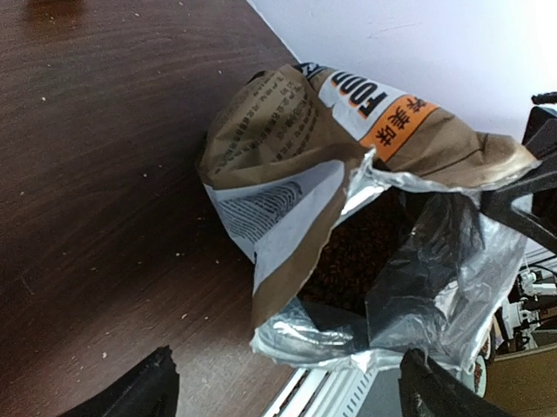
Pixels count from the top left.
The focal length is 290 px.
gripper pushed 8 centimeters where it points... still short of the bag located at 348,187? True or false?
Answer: False.
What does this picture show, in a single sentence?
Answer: It shows an open brown food bag with a silver inner lining and dark contents, seen close up beside a dark wooden surface.
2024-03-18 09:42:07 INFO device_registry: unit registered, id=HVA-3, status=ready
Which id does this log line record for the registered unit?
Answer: The log line records the id HVA-3.
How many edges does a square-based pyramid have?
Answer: Eight edges
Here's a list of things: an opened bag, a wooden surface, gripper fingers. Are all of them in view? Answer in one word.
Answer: Yes
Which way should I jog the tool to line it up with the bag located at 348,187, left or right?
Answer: Right.
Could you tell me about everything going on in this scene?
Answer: A brown food bag with a shiny silver lining is open towards the camera, with small dark brown pieces inside. It is beside a dark wooden surface, and black gripper parts show at the edges of the view. A pale surface and some clutter can be seen on the right side.
